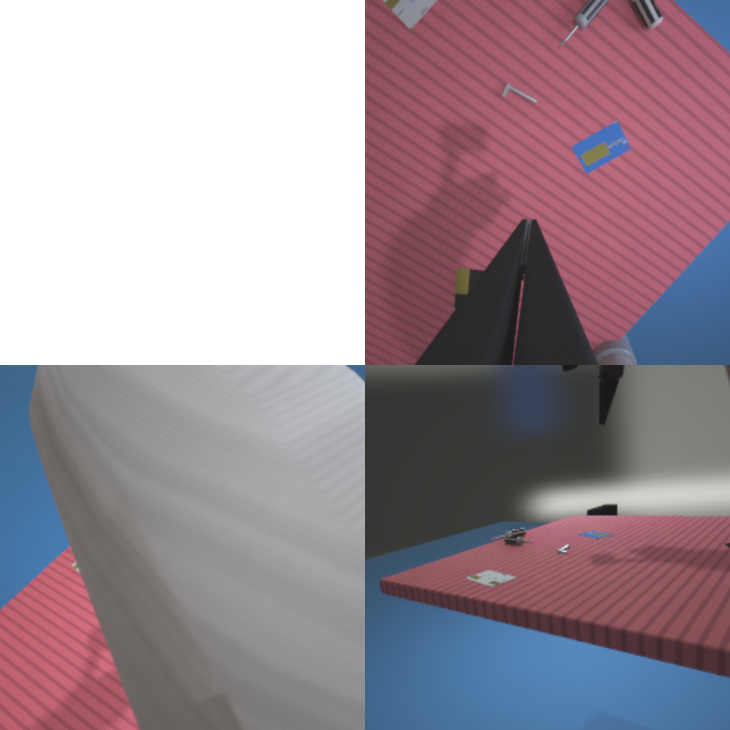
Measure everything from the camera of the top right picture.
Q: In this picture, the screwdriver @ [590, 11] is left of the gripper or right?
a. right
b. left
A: a
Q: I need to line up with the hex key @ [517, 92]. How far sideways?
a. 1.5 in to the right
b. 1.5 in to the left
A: b
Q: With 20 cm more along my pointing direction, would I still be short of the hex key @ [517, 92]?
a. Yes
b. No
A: a
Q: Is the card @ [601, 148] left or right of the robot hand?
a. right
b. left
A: a
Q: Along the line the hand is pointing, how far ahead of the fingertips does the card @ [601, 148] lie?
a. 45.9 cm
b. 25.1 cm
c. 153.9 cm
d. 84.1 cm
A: b
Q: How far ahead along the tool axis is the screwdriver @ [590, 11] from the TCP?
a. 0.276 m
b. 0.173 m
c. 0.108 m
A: a
